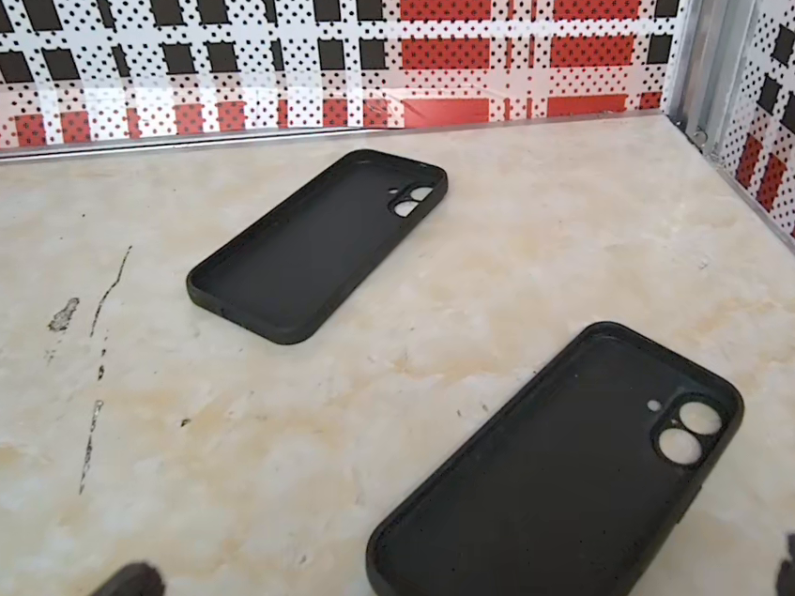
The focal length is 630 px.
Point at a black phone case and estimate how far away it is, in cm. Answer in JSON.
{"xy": [505, 562], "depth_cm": 21.3}
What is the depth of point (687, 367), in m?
0.275
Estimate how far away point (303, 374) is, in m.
0.274
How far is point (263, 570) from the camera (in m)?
0.210
